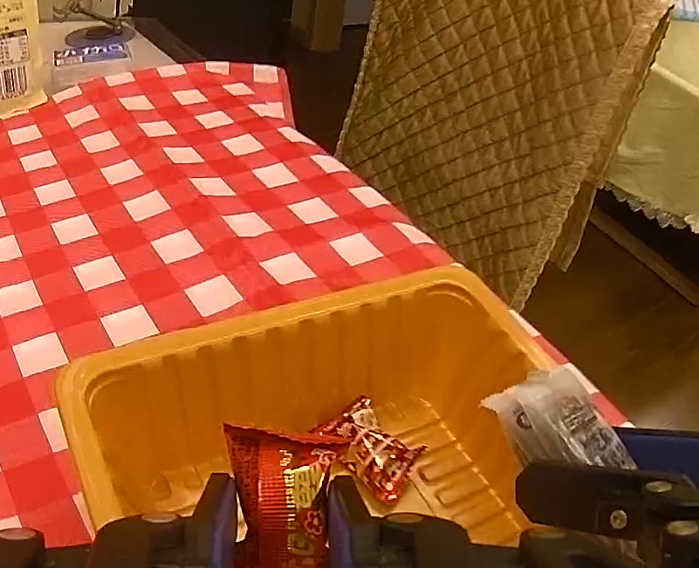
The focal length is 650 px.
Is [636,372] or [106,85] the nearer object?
[106,85]

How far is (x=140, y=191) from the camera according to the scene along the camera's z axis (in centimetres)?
47.5

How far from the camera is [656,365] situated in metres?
1.603

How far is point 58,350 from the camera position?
34.4 centimetres

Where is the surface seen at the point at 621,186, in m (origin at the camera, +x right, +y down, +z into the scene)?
(0.841, -0.308, 1.875)

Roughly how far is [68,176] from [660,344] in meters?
1.635

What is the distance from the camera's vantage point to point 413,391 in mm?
355

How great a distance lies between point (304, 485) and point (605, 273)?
6.228 feet

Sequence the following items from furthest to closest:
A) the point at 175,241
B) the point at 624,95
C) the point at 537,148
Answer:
1. the point at 537,148
2. the point at 624,95
3. the point at 175,241

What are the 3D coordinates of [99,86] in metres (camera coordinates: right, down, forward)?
(-0.245, -0.201, 0.597)

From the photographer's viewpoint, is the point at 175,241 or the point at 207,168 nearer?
the point at 175,241

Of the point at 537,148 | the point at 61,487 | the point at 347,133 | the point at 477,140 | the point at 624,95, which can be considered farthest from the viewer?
the point at 347,133

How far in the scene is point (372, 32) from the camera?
3.146 feet

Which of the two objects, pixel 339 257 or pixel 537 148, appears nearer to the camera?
pixel 339 257

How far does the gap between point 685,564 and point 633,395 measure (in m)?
1.544

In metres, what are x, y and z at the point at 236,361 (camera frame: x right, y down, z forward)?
(-0.051, 0.035, 0.290)

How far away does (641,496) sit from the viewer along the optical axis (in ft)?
0.485

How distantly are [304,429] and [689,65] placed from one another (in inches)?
88.72

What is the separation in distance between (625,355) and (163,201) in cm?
146.3

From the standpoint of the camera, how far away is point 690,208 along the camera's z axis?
172.3cm

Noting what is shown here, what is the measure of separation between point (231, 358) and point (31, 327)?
0.151m

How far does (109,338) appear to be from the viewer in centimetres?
35.9

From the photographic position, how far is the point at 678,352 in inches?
65.24
